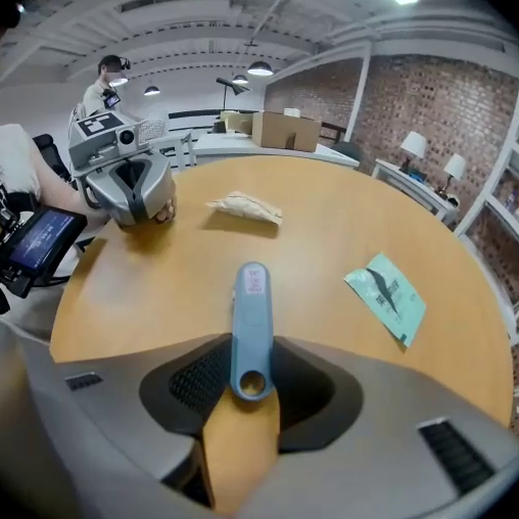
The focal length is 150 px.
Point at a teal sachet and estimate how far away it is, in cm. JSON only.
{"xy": [388, 295], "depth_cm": 13.3}
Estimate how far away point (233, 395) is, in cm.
8.5
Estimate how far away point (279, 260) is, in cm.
16.9
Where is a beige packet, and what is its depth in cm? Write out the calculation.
Position in the image: (247, 207)
Edge pixels: (218, 198), (282, 216)
Size in the image = sqrt((282 - 218)^2 + (216 - 198)^2) = 66 px
True size ≈ 8.9 cm
Distance = focal length * true size / size in the image = 150 * 8.9 / 66 = 20.2 cm
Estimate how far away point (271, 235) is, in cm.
19.5
